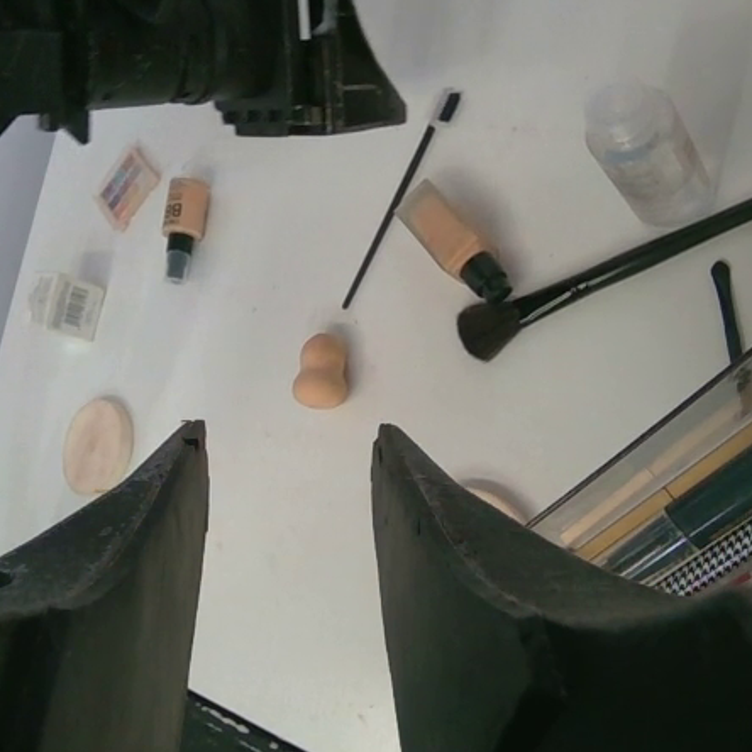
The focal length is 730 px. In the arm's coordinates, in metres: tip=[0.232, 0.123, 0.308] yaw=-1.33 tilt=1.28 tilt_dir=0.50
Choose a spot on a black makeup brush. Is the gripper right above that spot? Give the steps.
Black makeup brush: pixel (493, 322)
Where the gripper would land: (667, 516)
Gap right in the picture ≈ -0.080 m
Gap up in the picture ≈ 0.119 m
Picture right, in the arm's axes = (cos(yaw), sin(yaw)) = (cos(-1.33), sin(-1.33)) = (0.238, -0.971)
Picture up, in the arm's axes = (-sin(yaw), cos(yaw)) = (0.971, 0.238)
Move = gap right * picture right + gap up * picture up = -0.080 * (0.238, -0.971) + 0.119 * (0.971, 0.238) = (0.097, 0.106) m
New position = tip + move = (0.232, 0.123) + (0.097, 0.106) = (0.329, 0.229) m
Length of the move = sqrt(0.097^2 + 0.106^2) = 0.144 m
Lined up (within 0.02 m)? 0.144 >= 0.02, so no
